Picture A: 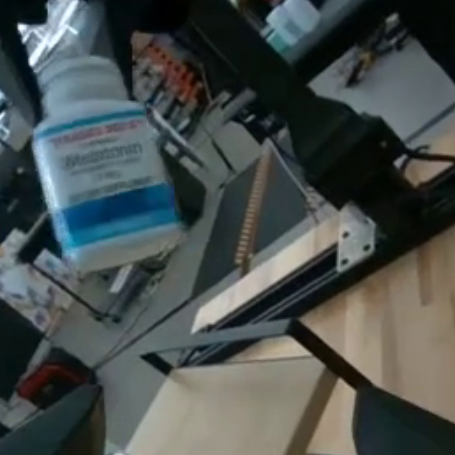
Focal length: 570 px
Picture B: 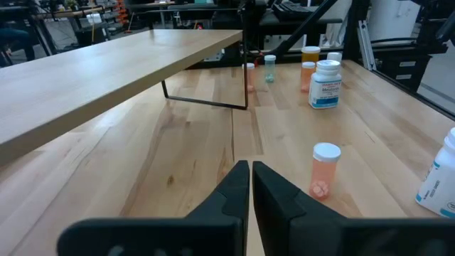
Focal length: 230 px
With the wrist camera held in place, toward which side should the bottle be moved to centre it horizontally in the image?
Left
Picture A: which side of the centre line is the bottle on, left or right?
Left
